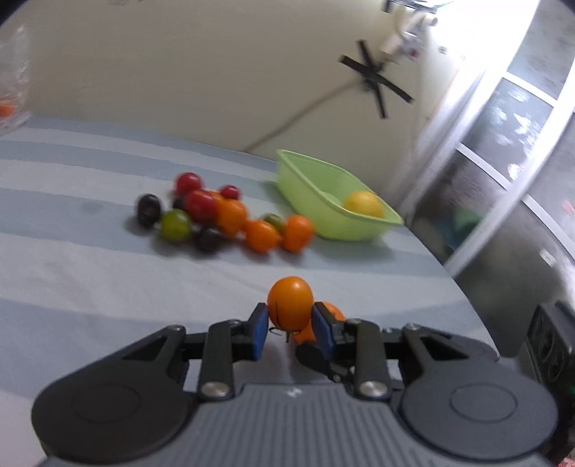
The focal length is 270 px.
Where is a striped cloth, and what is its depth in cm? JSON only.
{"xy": [86, 284], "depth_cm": 13.7}
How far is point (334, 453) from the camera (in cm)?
3.9
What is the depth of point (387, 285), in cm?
32.3
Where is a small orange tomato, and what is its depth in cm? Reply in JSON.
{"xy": [298, 234], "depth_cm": 26.4}
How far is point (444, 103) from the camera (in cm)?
55.4
